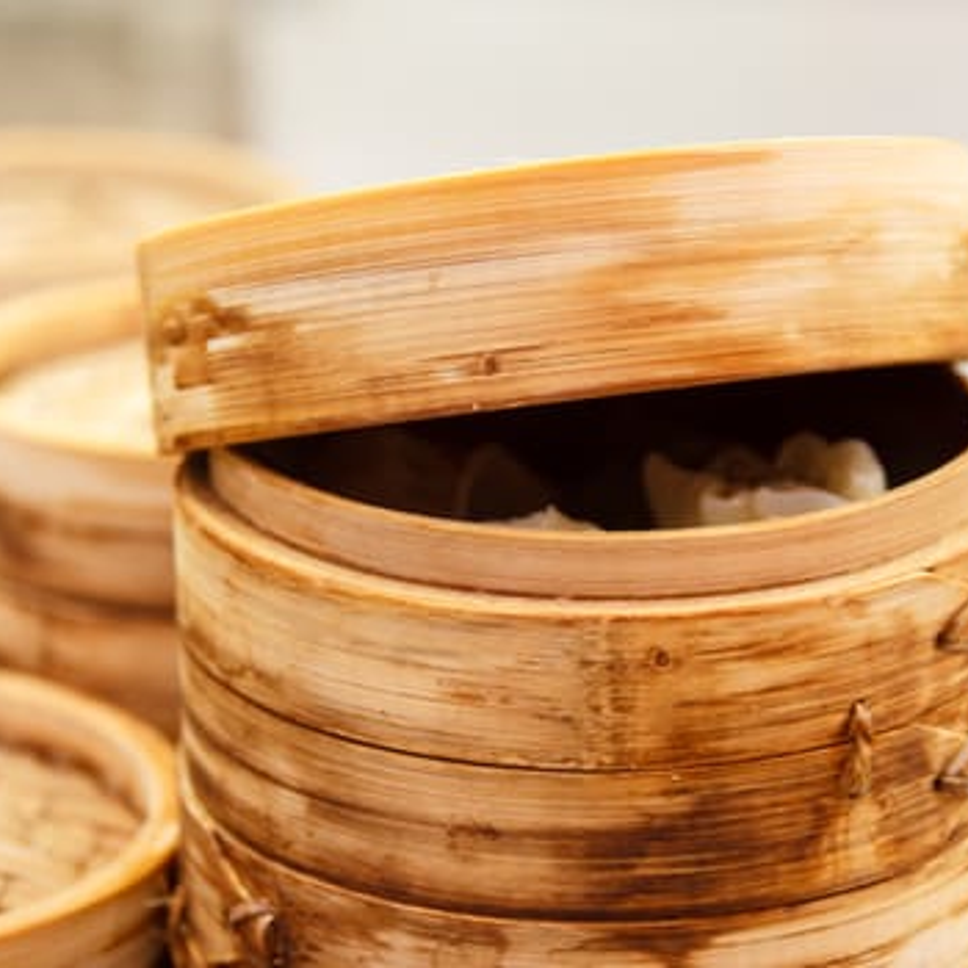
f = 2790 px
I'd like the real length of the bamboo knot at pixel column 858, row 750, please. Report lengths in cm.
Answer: Roughly 2.1 centimetres.
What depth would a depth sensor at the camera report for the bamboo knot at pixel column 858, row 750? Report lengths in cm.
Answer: Around 59.9 centimetres.
